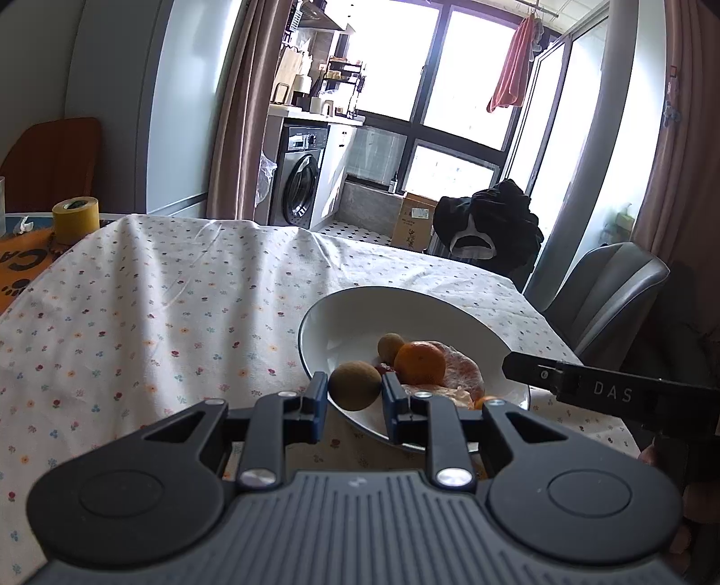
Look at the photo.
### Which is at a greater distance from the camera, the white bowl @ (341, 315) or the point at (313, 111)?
the point at (313, 111)

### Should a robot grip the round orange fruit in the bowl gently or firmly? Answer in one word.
Gently

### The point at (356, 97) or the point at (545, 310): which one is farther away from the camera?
the point at (356, 97)

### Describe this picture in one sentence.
A black two-jawed gripper holds a small round brown item by a white bowl of fruit-like items on a table with a patterned white cloth, with a washing machine and large windows in the background.

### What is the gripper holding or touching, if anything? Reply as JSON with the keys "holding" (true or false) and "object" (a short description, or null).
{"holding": true, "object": "small round brown item"}

